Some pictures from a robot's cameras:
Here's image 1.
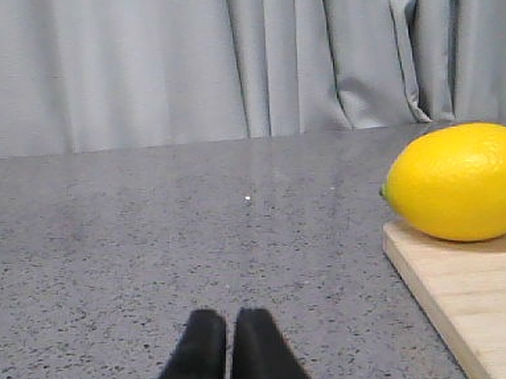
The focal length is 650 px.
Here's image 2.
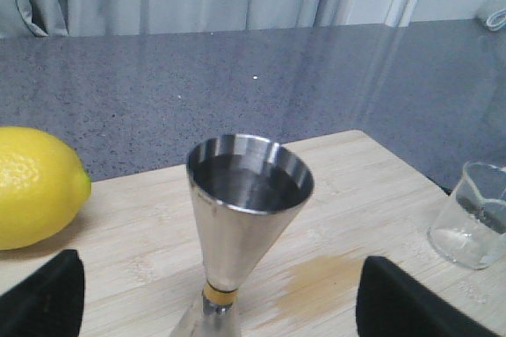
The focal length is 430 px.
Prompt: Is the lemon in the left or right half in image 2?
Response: left

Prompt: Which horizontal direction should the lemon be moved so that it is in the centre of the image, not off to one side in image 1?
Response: left

